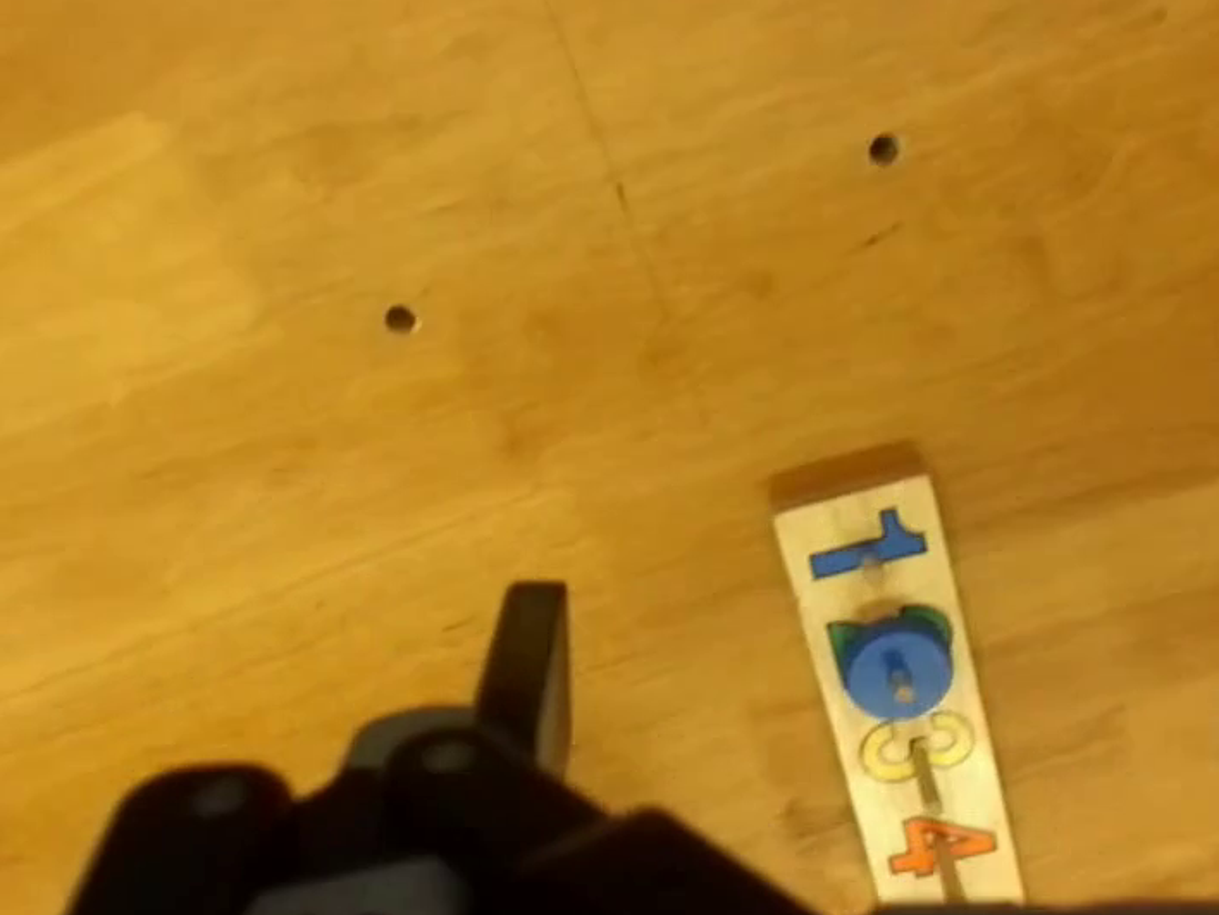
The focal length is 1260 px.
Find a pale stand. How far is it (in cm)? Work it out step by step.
Position in the image: (835, 600)
Opposite edges: (824, 704), (977, 668)
Span in pixels = sqrt((977 - 824)^2 + (704 - 668)^2) = 157 px
Actual span ≈ 5.5 cm
Depth = focal length * actual span / span in pixels = 1260 * 5.5 / 157 = 44.1 cm
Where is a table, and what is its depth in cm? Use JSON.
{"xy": [100, 553], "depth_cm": 43.1}
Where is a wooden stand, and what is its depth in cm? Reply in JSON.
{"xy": [885, 802], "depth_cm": 46.7}
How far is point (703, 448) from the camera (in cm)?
41.9
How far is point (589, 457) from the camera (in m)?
0.420
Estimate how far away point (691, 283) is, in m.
0.397
